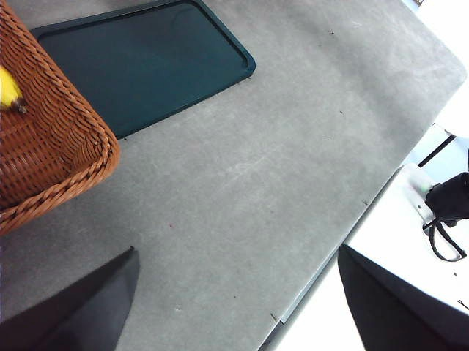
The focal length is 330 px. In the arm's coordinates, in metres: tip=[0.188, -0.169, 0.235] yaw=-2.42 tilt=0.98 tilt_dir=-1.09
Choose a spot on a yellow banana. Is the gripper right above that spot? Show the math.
Yellow banana: at (12, 99)
Where the gripper would land: (159, 336)
Gap right in the picture ≈ -0.161 m
Gap up in the picture ≈ 0.175 m
Picture right, in the arm's axes = (cos(yaw), sin(yaw)) = (cos(-2.42), sin(-2.42)) = (-0.751, -0.661)
Picture up, in the arm's axes = (-sin(yaw), cos(yaw)) = (0.661, -0.751)
Move = gap right × picture right + gap up × picture up = -0.161 × (-0.751, -0.661) + 0.175 × (0.661, -0.751) = (0.237, -0.025) m
New position = tip + move = (0.188, -0.169) + (0.237, -0.025) = (0.425, -0.194) m
Length of the move = √(0.237² + (-0.025)²) = 0.238 m
Lined up (within 0.02 m)? 0.238 ≥ 0.02, so no
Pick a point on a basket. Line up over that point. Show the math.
Basket: at (59, 149)
Where the gripper would land: (159, 336)
Gap right in the picture ≈ -0.120 m
Gap up in the picture ≈ 0.155 m
Picture right, in the arm's axes = (cos(yaw), sin(yaw)) = (cos(-2.42), sin(-2.42)) = (-0.751, -0.661)
Picture up, in the arm's axes = (-sin(yaw), cos(yaw)) = (0.661, -0.751)
Move = gap right × picture right + gap up × picture up = -0.120 × (-0.751, -0.661) + 0.155 × (0.661, -0.751) = (0.193, -0.037) m
New position = tip + move = (0.188, -0.169) + (0.193, -0.037) = (0.381, -0.206) m
Length of the move = √(0.193² + (-0.037)²) = 0.197 m
Lined up already (within 0.02 m)? 0.197 ≥ 0.02, so no
